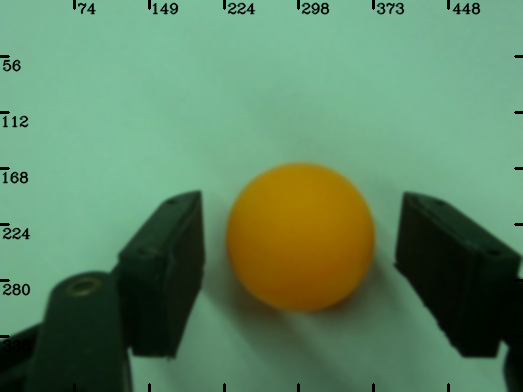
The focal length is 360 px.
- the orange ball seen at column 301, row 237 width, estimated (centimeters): 3.8
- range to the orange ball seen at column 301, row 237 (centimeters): 8.3
